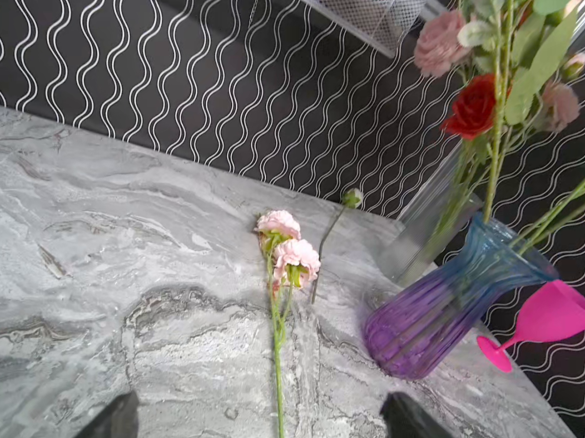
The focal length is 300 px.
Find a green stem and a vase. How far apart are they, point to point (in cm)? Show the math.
Green stem: pixel (344, 206), depth ~ 79.0 cm
Vase: pixel (423, 321), depth ~ 39.7 cm
Difference across the image ~ 19.6 cm
Depth difference = 79.0 - 39.7 = 39.3 cm
Total distance = sqrt(difference across the image**2 + depth difference**2) = sqrt(19.6**2 + 39.3**2) = 43.9 cm
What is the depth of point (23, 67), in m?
0.481
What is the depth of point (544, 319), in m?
0.524
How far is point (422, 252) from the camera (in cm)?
59.5
